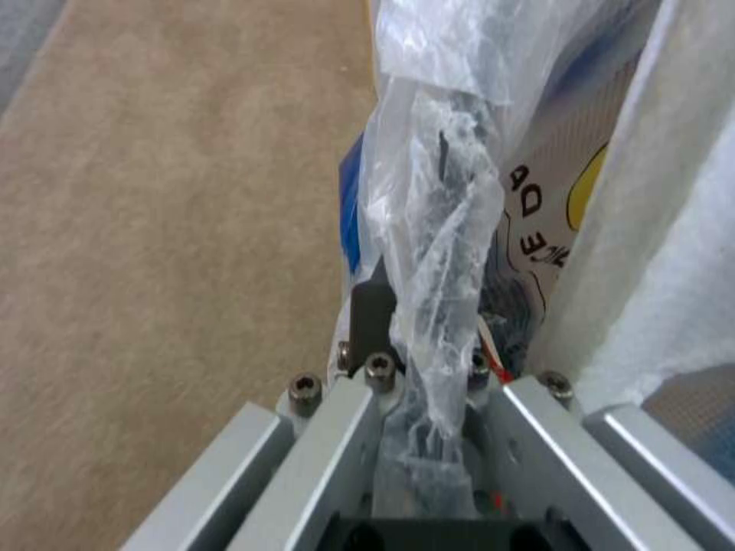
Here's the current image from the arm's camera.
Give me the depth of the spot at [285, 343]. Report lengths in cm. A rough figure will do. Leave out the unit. 44
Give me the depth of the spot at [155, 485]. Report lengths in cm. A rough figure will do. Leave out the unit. 35
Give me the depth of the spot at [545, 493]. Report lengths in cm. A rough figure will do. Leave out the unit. 8
